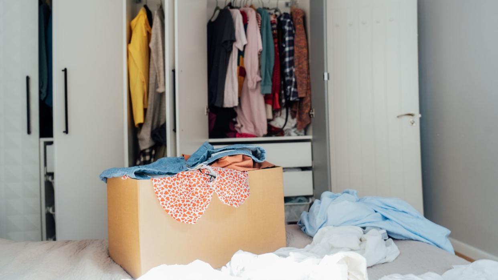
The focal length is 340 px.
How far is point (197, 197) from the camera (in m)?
0.99
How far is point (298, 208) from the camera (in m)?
2.60
